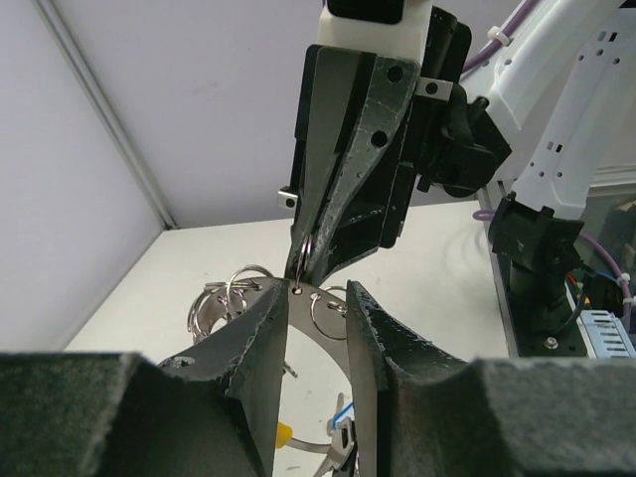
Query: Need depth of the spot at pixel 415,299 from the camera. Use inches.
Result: About 22.0 inches
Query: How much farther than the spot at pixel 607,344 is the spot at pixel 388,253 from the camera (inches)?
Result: About 8.5 inches
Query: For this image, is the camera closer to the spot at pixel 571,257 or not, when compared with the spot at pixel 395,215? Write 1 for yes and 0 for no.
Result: 0
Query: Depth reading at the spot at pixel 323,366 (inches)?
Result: About 20.0 inches
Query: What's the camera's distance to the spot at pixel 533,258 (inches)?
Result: About 16.6 inches
